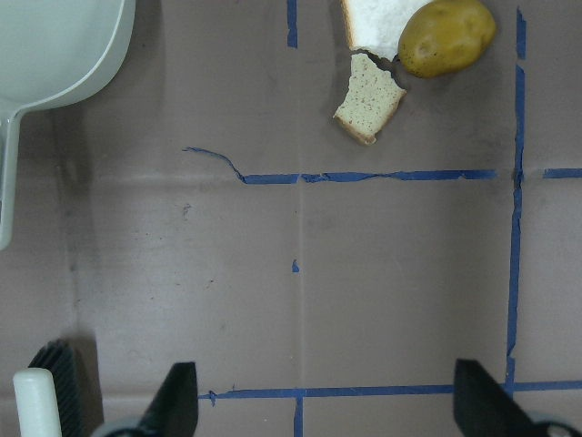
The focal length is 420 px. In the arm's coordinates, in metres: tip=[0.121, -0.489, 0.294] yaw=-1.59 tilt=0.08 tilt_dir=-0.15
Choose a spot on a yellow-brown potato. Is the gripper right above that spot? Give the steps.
Yellow-brown potato: at (447, 35)
Spot straight below the gripper: (302, 261)
Error right in the image ~ 0.135 m
Error up in the image ~ 0.214 m
Image right, in the arm's axes = (cos(yaw), sin(yaw)) = (cos(-1.59), sin(-1.59)) = (-0.019, -1.000)
Image up, in the arm's axes = (-sin(yaw), cos(yaw)) = (1.000, -0.019)
Move = error right * image right + error up * image up = 0.135 * (-0.019, -1.000) + 0.214 * (1.000, -0.019) = (0.211, -0.139) m
Target = tip + move = (0.121, -0.489) + (0.211, -0.139) = (0.332, -0.628) m
Length of the move = sqrt(0.211**2 + (-0.139)**2) = 0.253 m
Lined up (within 0.02 m)? 0.253 >= 0.02, so no
